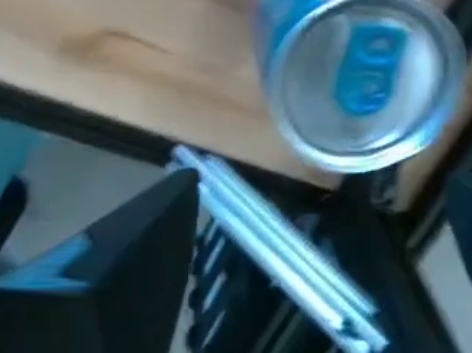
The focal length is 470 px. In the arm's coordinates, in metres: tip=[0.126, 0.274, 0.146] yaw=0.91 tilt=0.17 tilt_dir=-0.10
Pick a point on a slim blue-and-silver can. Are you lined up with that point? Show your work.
Slim blue-and-silver can: pixel (359, 48)
Going straight down, the gripper lands at: (318, 127)
Offset right in the image ≈ 0.009 m
Offset up in the image ≈ 0.024 m
Image right, in the arm's axes = (cos(yaw), sin(yaw)) = (cos(0.91), sin(0.91)) = (0.614, 0.790)
Image up, in the arm's axes = (-sin(yaw), cos(yaw)) = (-0.790, 0.614)
Move = offset right × image right + offset up × image up = 0.009 × (0.614, 0.790) + 0.024 × (-0.790, 0.614) = (-0.013, 0.022) m
New position = tip + move = (0.126, 0.274) + (-0.013, 0.022) = (0.113, 0.296) m
Distance to move = √((-0.013)² + 0.022²) = 0.026 m
Lined up (within 0.02 m)? 0.026 ≥ 0.02, so no
